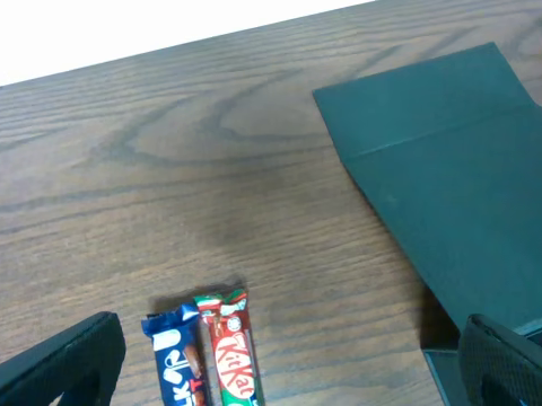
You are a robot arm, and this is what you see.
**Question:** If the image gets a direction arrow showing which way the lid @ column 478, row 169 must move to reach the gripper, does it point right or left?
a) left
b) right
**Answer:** a)

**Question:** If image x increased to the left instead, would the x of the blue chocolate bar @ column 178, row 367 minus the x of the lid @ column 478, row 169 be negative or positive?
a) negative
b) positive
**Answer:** b)

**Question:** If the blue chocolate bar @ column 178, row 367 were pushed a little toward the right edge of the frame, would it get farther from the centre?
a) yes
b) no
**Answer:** b)

